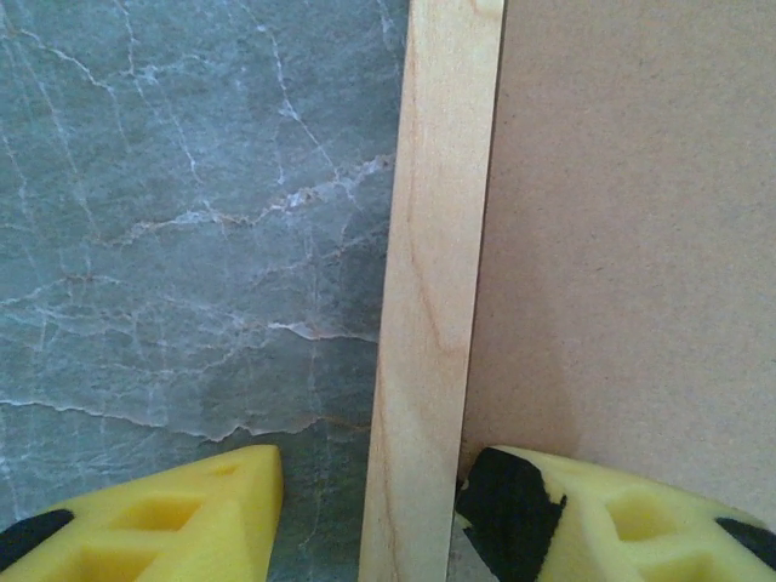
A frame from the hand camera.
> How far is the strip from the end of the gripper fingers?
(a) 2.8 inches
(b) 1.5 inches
b
